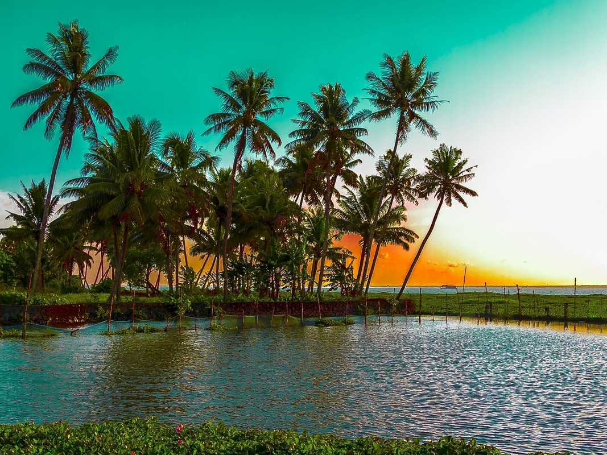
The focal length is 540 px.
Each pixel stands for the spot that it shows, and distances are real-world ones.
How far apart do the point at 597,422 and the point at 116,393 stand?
971 centimetres

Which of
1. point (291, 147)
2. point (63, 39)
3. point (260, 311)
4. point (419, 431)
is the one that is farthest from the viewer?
point (291, 147)

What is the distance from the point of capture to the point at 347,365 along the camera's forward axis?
53.4 feet

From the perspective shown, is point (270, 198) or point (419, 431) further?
point (270, 198)

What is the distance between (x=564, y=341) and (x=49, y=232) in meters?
30.1

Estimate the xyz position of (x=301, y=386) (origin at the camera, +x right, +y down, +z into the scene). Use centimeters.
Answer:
(-5, 383, 1299)

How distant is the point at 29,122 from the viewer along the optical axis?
85.4 ft

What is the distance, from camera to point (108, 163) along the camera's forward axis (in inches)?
1056

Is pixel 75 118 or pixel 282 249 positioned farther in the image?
pixel 282 249

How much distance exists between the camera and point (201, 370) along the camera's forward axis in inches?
587

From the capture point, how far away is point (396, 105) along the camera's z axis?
3454 cm

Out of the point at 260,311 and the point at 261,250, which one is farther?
the point at 261,250

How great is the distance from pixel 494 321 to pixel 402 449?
33.1 m

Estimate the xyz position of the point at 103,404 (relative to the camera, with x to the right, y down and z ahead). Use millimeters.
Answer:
(-4052, 3574, 10761)

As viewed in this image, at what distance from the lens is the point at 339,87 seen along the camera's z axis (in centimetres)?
3606

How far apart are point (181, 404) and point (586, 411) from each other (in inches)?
323

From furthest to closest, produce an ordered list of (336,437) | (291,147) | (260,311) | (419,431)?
(291,147), (260,311), (419,431), (336,437)

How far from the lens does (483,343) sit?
23071mm

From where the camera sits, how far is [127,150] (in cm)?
2719

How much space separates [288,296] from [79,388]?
25988mm

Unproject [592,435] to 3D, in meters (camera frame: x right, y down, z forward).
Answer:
(4.90, 3.53, 9.37)

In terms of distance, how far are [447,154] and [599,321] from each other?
46.7 ft

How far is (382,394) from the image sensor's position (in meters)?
12.3
